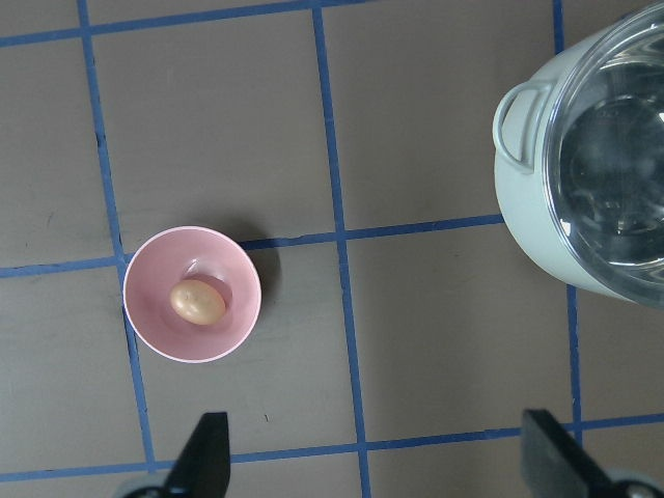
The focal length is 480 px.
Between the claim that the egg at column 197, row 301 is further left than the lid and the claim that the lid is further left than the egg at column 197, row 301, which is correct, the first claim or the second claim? the first claim
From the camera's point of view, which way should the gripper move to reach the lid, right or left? right
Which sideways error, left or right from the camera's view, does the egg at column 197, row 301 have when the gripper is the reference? left
